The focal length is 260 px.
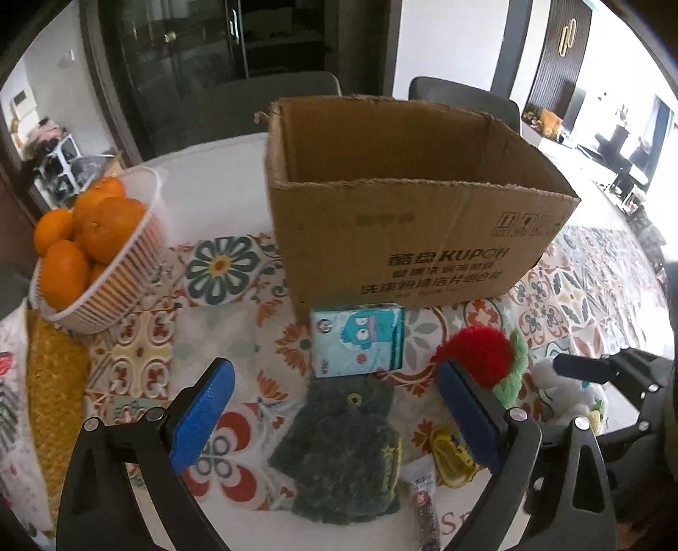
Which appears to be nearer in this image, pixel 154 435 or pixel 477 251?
pixel 154 435

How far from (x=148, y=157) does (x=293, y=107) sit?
5.373 ft

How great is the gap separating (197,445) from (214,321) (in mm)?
186

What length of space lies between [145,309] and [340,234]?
25.2 centimetres

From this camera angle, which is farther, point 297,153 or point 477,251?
point 297,153

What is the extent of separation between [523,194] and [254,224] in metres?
0.284

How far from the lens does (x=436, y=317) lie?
0.799 feet

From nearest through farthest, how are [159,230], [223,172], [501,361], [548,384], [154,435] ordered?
[154,435], [501,361], [548,384], [159,230], [223,172]

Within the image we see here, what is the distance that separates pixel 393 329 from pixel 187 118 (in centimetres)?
56.8

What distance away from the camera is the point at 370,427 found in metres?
0.158

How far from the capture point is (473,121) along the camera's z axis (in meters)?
0.206

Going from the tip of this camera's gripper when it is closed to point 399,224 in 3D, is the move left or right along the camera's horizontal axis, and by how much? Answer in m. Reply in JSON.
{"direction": "right", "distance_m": 0.034}

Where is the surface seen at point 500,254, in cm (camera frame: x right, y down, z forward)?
(12.8, -2.6, 17.3)

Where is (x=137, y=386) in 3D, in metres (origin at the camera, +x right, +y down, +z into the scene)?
(-0.205, 0.101, 0.196)

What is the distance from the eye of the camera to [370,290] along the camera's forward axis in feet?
0.639

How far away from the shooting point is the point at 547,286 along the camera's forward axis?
26.6 cm

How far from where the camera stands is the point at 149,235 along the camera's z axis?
0.758ft

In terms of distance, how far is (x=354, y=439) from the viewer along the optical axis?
0.508 ft

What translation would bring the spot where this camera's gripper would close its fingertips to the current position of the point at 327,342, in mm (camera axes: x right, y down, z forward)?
(-6, 4, 54)

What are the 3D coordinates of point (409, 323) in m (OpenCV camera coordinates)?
(0.070, 0.033, 0.241)

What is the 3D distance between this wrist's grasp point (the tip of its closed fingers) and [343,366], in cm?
6.4

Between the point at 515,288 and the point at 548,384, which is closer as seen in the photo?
the point at 548,384

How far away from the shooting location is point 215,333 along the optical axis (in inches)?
9.12

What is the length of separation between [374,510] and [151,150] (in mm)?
1839

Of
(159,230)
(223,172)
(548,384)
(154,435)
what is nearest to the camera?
(154,435)

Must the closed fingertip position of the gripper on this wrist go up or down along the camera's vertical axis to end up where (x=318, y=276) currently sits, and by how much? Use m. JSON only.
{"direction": "up", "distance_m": 0.042}

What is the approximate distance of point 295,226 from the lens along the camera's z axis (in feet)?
0.416
